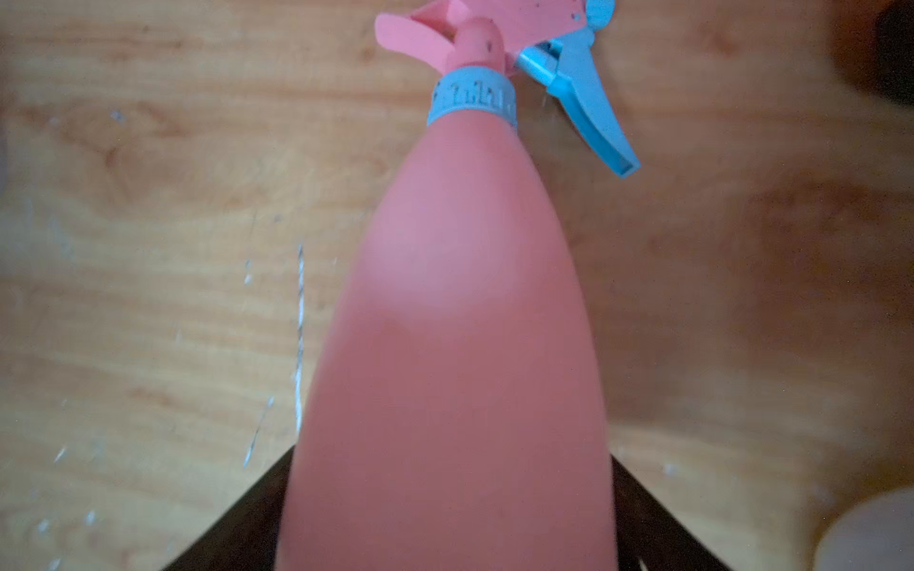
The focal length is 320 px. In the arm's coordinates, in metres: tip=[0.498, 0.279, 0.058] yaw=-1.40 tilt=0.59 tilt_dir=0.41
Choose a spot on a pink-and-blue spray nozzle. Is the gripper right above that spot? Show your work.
Pink-and-blue spray nozzle: pixel (541, 40)
Going straight down, the gripper lands at: (463, 418)
Gap right in the picture ≈ 0.032 m
Gap up in the picture ≈ 0.133 m
Picture right, in the arm's axes = (cos(yaw), sin(yaw)) = (cos(-1.40), sin(-1.40)) = (0.170, -0.985)
Picture up, in the arm's axes = (-sin(yaw), cos(yaw)) = (0.985, 0.170)
Move = gap right × picture right + gap up × picture up = 0.032 × (0.170, -0.985) + 0.133 × (0.985, 0.170) = (0.136, -0.009) m
Goal = tip + move = (0.498, 0.279) + (0.136, -0.009) = (0.634, 0.270) m
Length of the move = √(0.136² + (-0.009)²) = 0.136 m
Lined up (within 0.02 m)? 0.136 ≥ 0.02, so no
